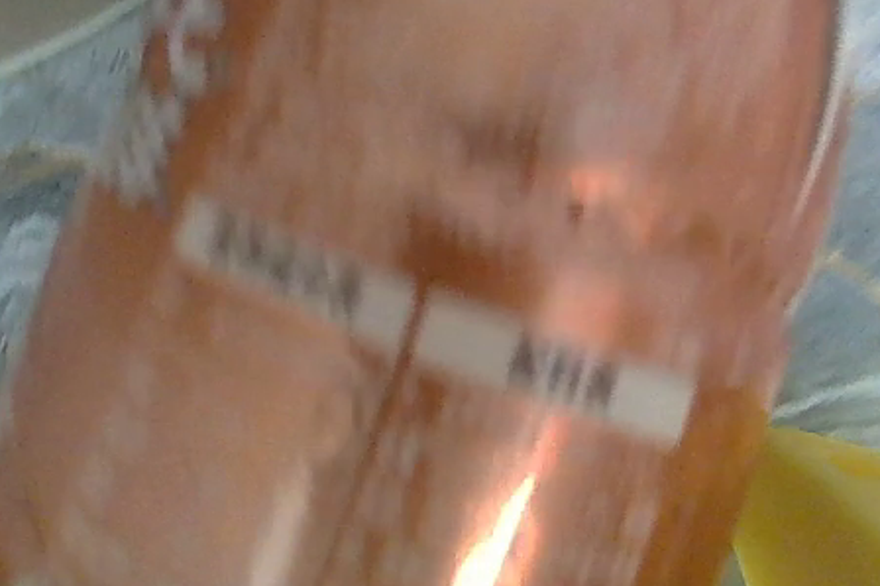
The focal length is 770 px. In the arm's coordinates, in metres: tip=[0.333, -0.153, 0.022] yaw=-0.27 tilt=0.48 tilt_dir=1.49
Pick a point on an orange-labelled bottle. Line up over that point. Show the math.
Orange-labelled bottle: at (486, 203)
Spot straight below the gripper: (387, 472)
Gap right in the image ~ 0.011 m
Gap up in the image ~ 0.033 m
Image right, in the arm's axes = (cos(yaw), sin(yaw)) = (cos(-0.27), sin(-0.27)) = (0.964, -0.267)
Image up, in the arm's axes = (-sin(yaw), cos(yaw)) = (0.267, 0.964)
Move = gap right * image right + gap up * image up = 0.011 * (0.964, -0.267) + 0.033 * (0.267, 0.964) = (0.019, 0.029) m
New position = tip + move = (0.333, -0.153) + (0.019, 0.029) = (0.352, -0.124) m
Distance to move = sqrt(0.019**2 + 0.029**2) = 0.035 m
Lined up already (within 0.02 m)? 0.035 >= 0.02, so no
